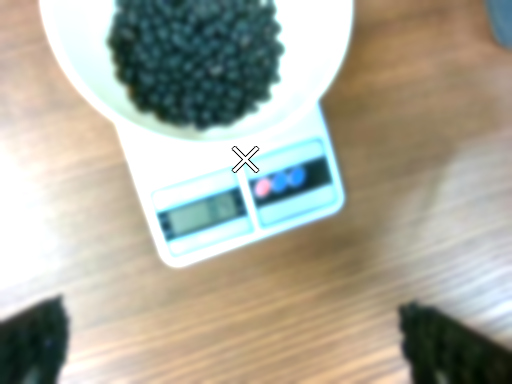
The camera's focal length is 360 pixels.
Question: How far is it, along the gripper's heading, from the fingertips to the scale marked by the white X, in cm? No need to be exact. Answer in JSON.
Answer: {"answer_cm": 19}

